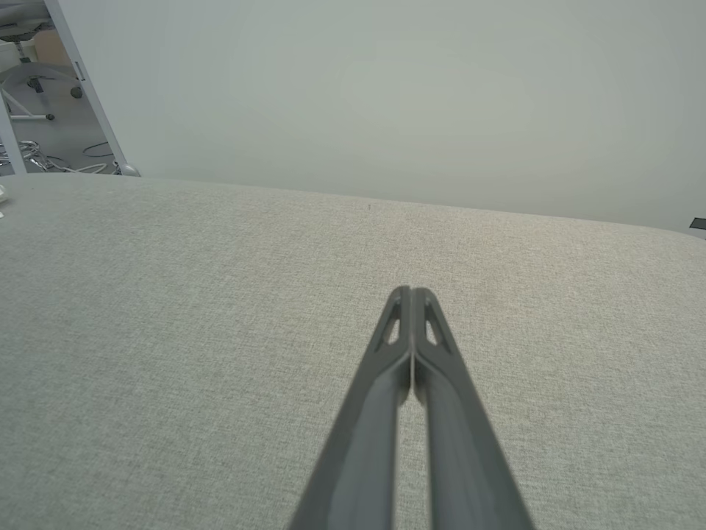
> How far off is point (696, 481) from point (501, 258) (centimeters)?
Approx. 21.7cm.
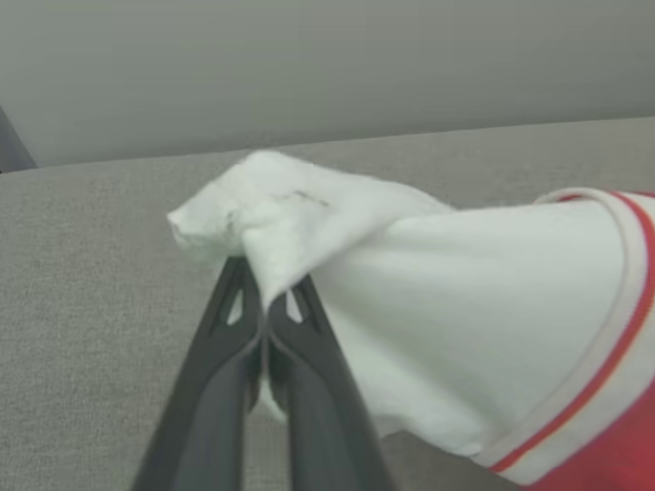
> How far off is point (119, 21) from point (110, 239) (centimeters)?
Approx. 29.0cm.
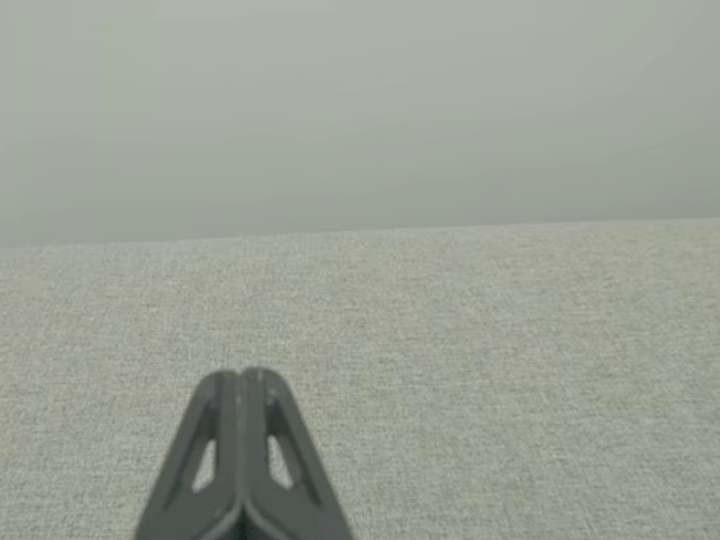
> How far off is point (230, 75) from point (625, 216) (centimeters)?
Approx. 37.6cm.
